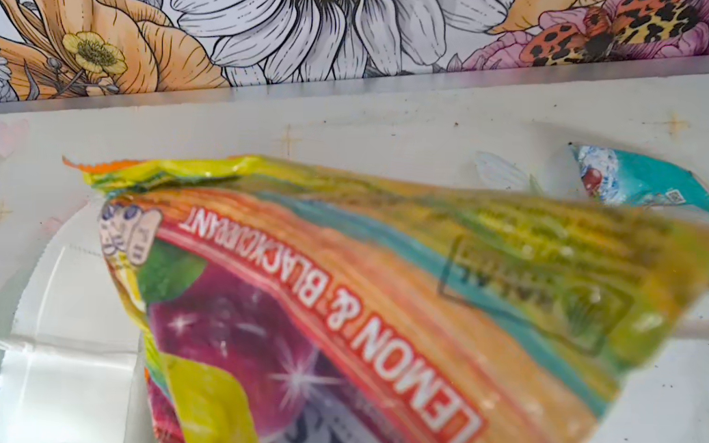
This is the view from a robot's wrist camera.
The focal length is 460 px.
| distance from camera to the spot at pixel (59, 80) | 21.2 inches |
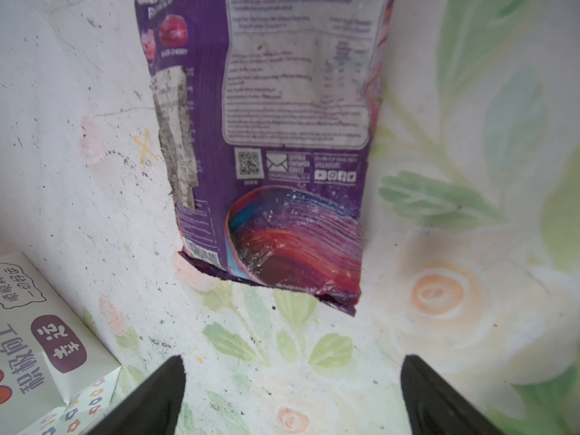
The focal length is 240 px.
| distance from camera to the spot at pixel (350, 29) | 3.3 inches |
